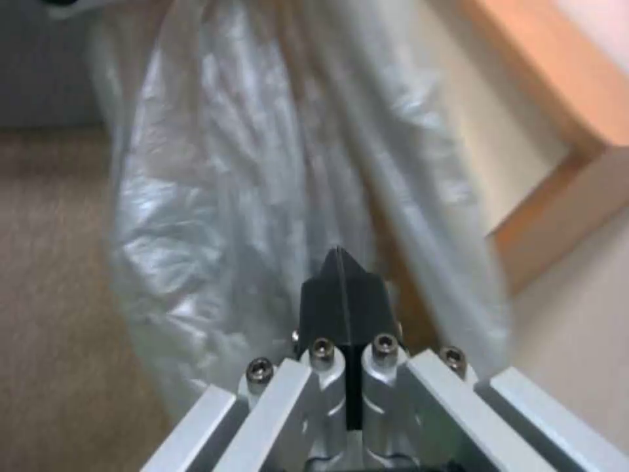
The scene depth at the point at [61, 430] is 40.1cm.
The point at [605, 28] sits 46.1cm from the camera.
In the real scene, the point at [102, 284] and the point at [61, 430] are separated by 15.6cm, point to point.
